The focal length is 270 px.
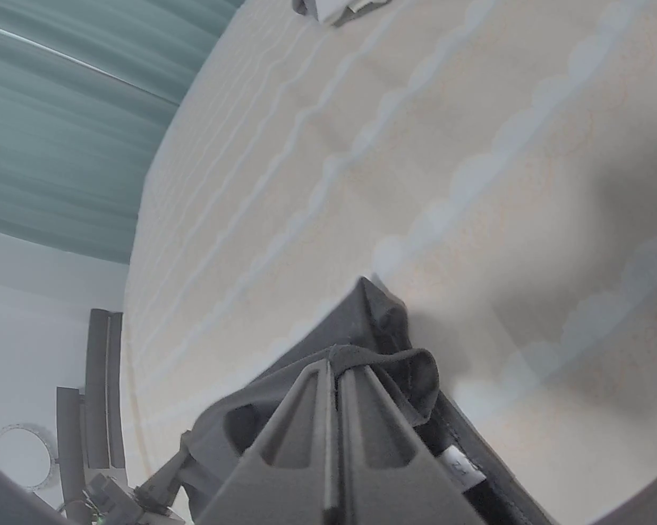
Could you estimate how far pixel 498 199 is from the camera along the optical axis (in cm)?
10.5

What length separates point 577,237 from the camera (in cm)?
8.2

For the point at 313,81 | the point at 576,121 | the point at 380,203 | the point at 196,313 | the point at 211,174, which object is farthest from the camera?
the point at 211,174

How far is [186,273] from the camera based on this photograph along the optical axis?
0.38 m

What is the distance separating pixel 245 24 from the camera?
0.53 meters

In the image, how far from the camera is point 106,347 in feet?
5.78

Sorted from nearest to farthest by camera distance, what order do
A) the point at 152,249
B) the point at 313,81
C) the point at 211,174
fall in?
the point at 313,81 → the point at 211,174 → the point at 152,249

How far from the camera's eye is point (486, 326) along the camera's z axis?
10.4cm

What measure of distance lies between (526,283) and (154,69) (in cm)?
162.0

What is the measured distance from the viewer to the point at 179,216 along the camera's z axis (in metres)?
0.48

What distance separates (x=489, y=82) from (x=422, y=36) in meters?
0.07

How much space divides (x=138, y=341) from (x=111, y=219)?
5.722 feet

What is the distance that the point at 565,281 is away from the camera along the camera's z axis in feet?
0.28

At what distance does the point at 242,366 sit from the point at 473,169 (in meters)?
0.23

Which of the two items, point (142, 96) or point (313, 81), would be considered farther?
point (142, 96)

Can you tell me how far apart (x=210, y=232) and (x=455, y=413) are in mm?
323

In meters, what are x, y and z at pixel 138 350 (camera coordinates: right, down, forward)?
(-0.441, 0.218, 0.566)

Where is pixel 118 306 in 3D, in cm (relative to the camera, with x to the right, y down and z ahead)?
(-176.0, 42.0, 199.8)

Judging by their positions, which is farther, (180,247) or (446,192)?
(180,247)

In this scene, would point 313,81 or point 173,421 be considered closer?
point 313,81

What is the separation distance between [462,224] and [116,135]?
6.051ft

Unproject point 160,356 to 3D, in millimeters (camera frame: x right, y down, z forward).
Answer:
(-286, 170, 427)

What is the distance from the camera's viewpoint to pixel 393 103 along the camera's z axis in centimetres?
15.3
